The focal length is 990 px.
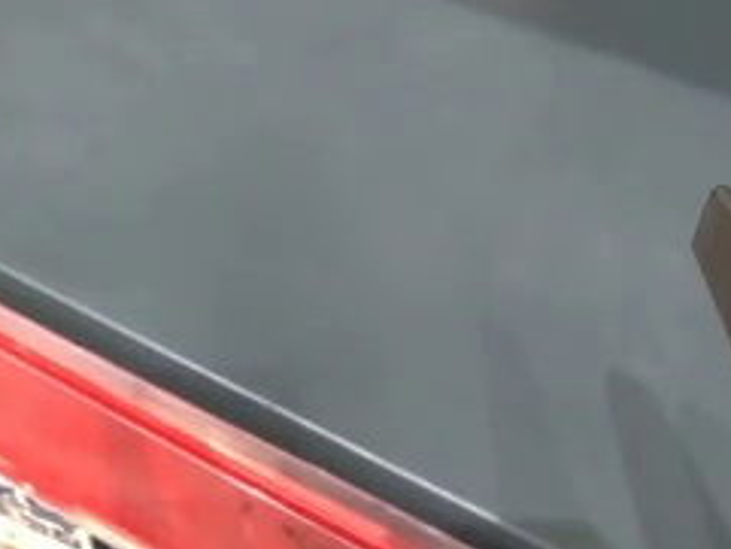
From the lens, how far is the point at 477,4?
268mm

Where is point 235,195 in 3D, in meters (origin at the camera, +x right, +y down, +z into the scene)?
(-0.030, -0.018, 0.219)

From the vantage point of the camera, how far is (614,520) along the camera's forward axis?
0.195m

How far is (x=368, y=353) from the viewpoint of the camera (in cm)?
20.4

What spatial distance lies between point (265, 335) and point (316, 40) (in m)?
0.087

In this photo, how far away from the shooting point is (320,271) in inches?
8.35

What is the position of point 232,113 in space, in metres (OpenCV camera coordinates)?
(-0.032, -0.038, 0.232)

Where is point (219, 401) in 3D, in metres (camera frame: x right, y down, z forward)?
(-0.029, 0.025, 0.195)

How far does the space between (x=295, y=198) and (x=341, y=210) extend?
0.010m

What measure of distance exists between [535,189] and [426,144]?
0.089 ft

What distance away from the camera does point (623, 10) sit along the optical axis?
275 mm

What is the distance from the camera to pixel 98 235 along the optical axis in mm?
208

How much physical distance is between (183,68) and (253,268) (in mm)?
60

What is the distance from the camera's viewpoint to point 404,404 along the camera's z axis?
0.199 m

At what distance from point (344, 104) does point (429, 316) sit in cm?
6.0

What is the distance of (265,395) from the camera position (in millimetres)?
196

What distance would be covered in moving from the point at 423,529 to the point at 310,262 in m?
0.060

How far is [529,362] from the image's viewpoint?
209mm
